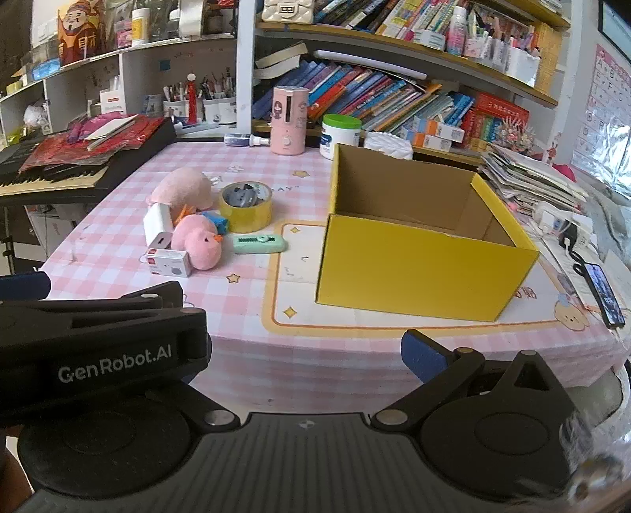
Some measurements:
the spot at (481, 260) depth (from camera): 10.4 inches
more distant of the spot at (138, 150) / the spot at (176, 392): the spot at (138, 150)
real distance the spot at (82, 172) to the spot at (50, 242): 35.6 inches
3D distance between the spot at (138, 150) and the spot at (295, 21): 19.6 inches
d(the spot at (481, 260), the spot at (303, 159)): 20.3 inches
